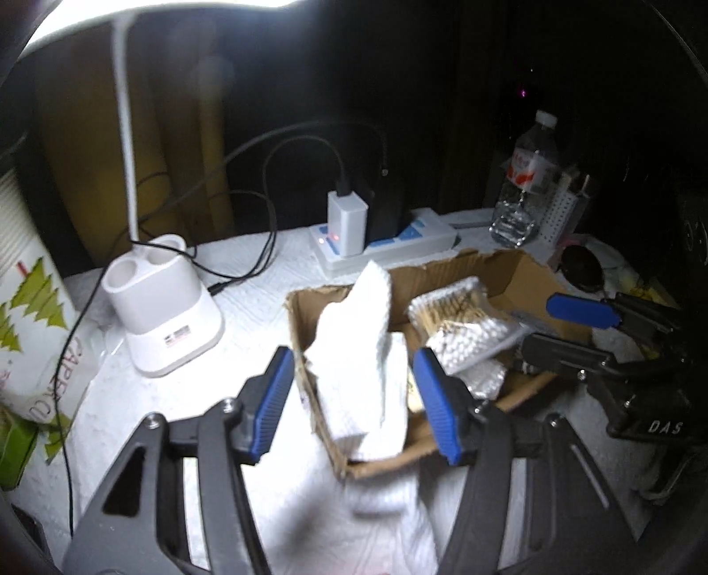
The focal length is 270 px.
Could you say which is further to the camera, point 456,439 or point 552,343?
point 552,343

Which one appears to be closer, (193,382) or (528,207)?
(193,382)

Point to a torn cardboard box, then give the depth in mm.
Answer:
(522, 266), 273 mm

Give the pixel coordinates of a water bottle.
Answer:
(527, 182)

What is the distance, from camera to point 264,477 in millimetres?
153

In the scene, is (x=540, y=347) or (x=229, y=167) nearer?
(x=540, y=347)

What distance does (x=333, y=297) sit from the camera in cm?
20.5

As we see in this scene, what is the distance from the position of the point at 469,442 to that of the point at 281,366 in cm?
7.5

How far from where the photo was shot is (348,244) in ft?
0.935

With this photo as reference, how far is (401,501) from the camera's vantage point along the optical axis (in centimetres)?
11.3

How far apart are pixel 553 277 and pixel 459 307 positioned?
0.144 m

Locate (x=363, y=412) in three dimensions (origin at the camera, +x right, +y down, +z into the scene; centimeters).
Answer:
(0.7, 8.0, 15.8)

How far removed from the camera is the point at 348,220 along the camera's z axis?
0.863 feet

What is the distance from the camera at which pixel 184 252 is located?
0.682 feet

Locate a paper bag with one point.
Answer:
[36, 336]

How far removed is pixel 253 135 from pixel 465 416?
1.503 feet

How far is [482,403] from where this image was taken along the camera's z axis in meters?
0.076

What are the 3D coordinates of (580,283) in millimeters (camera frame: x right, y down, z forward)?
(355, -3, 312)

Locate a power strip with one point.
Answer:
(385, 243)

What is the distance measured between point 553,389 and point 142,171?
56.3 cm

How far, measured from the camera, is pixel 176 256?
0.205m
